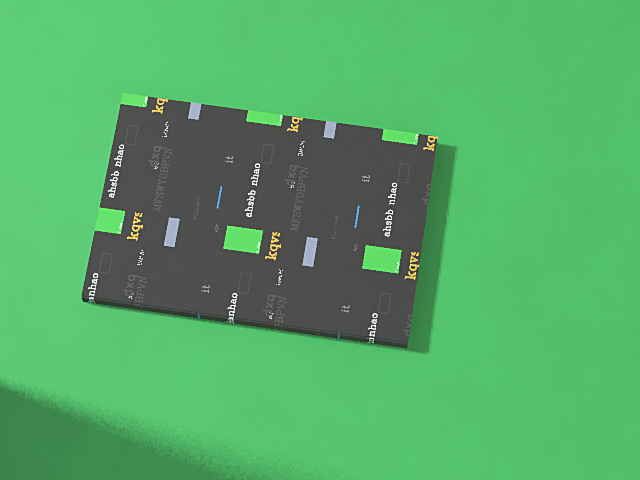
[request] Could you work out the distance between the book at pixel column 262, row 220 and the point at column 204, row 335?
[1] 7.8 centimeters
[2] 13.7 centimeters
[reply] 1
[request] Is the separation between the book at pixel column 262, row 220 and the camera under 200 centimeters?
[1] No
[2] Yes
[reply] 2
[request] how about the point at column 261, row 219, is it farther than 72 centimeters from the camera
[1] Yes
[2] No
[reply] 1
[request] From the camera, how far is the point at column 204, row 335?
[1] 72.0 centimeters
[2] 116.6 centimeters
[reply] 2
